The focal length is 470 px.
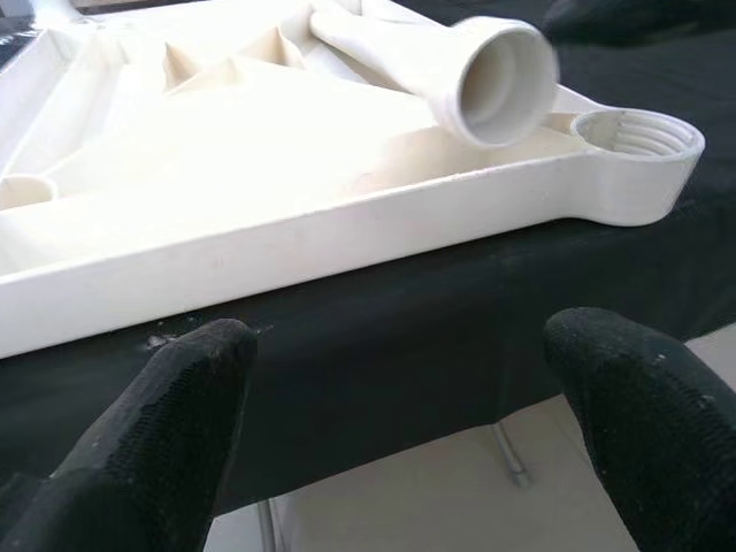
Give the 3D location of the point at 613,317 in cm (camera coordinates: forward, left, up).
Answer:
(8.9, -4.6, -0.9)

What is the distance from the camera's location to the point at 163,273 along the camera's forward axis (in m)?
0.165

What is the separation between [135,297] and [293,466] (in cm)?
9.9

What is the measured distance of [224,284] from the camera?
174 mm

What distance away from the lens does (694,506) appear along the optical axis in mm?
61

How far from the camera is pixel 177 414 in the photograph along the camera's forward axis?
0.068 metres

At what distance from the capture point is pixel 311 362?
18.3 cm

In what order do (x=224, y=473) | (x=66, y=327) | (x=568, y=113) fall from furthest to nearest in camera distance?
1. (x=568, y=113)
2. (x=66, y=327)
3. (x=224, y=473)

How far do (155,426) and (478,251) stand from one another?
0.518 feet

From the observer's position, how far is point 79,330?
165 millimetres

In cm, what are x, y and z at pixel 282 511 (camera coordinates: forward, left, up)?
(86.0, 16.3, -43.7)

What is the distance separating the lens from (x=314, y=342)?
0.183 m

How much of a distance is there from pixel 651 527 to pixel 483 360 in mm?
142

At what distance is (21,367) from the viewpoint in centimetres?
17.0

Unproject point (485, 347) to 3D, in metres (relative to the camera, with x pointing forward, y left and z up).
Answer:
(0.207, -0.051, -0.033)

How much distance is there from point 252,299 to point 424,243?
73 millimetres

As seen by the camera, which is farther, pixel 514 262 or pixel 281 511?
pixel 281 511

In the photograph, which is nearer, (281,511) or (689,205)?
(689,205)

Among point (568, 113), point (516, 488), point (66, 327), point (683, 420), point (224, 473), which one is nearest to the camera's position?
point (683, 420)

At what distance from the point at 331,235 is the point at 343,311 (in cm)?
3.0

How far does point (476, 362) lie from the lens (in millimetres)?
210

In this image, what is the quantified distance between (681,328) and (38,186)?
31.6 cm

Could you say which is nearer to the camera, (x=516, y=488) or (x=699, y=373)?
(x=699, y=373)
